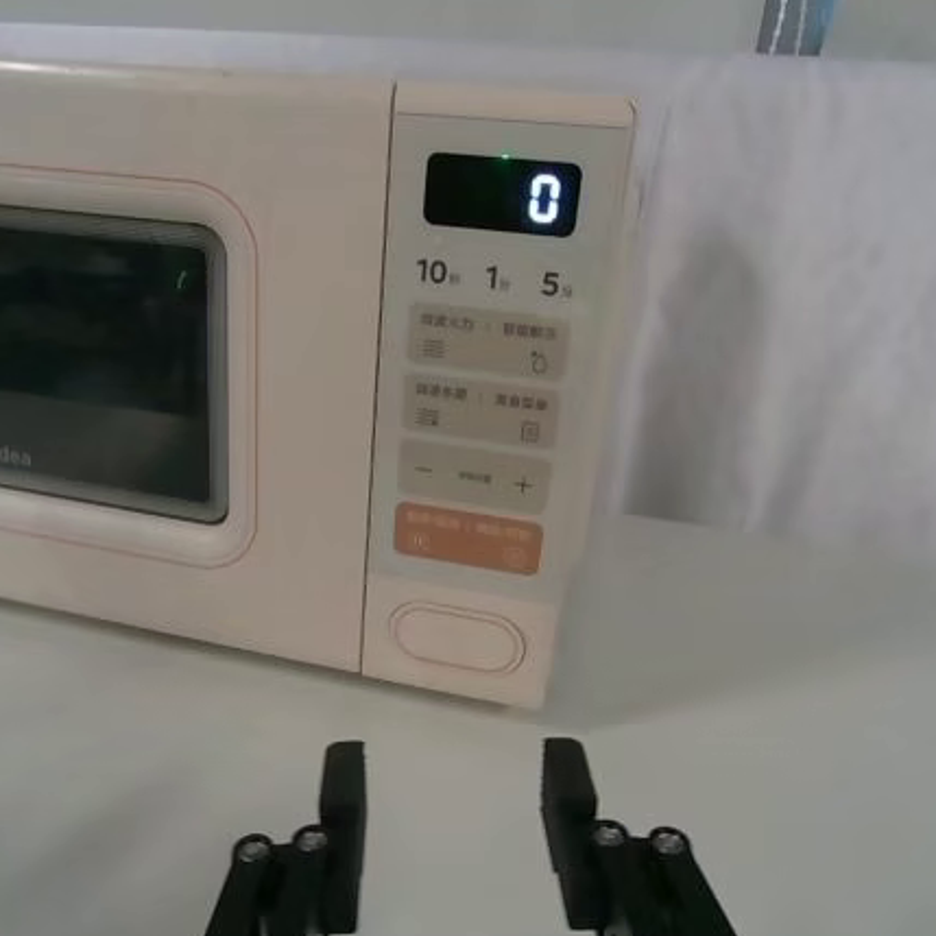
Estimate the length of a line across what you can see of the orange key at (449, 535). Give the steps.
Actual size ≈ 5.8 cm
Edge pixels: (395, 527), (540, 550)
Apparent size = √((540 - 395)² + (550 - 527)²) = 147 px
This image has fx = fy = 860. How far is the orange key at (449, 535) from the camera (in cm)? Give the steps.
Depth = focal length · actual size / apparent size = 860 · 5.8 / 147 = 33.9 cm
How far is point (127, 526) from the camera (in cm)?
38.2
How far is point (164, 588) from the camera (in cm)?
38.8
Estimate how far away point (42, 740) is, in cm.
34.4
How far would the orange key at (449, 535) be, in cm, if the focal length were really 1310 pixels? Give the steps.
Depth = focal length · actual size / apparent size = 1310 · 5.8 / 147 = 51.7 cm
